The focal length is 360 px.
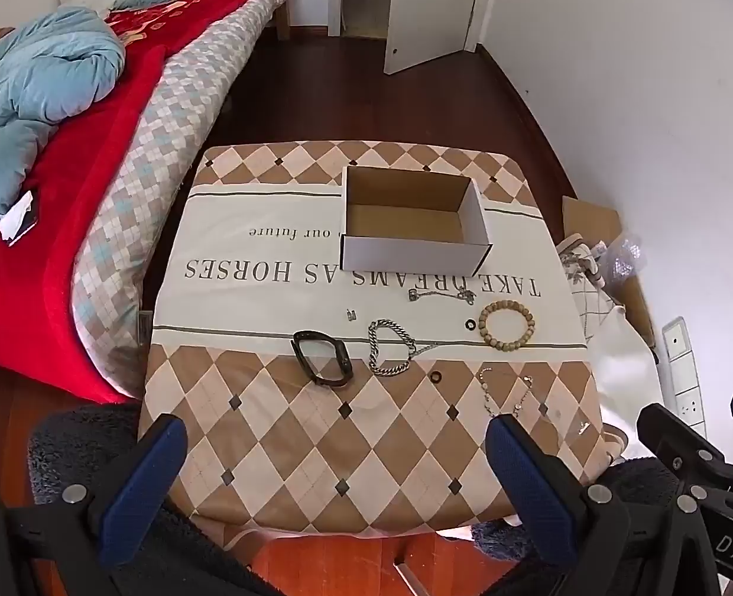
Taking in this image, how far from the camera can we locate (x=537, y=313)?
18.09 inches

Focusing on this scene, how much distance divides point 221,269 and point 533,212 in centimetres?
49.5

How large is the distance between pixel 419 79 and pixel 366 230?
5.036 ft

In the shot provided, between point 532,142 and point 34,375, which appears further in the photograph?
point 532,142

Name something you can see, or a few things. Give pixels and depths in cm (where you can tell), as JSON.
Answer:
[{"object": "open empty cardboard box", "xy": [415, 228], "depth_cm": 50.3}, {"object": "wooden bead bracelet", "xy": [506, 324]}, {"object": "cloth-covered table", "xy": [273, 441], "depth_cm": 35.1}, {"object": "small chain", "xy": [441, 296]}, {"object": "small earring", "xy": [350, 314], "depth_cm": 42.6}, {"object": "thin silver bracelet", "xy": [503, 391]}]

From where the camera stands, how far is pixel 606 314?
2.551ft

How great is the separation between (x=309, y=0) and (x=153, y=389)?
2.261 m

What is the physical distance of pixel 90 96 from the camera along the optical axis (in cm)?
50.5

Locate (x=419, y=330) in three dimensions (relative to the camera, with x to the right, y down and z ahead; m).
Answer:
(0.064, 0.039, 0.430)

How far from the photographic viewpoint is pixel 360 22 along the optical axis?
2014mm

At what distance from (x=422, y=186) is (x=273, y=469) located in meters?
0.405

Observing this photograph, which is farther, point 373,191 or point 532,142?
point 532,142

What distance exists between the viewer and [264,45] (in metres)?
1.729

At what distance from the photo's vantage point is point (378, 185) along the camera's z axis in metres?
0.491

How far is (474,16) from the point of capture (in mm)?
1663

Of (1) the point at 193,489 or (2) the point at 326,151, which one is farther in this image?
(2) the point at 326,151

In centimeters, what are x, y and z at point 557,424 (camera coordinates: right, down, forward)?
(24.0, 15.3, 38.7)

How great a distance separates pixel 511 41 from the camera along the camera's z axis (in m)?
1.467
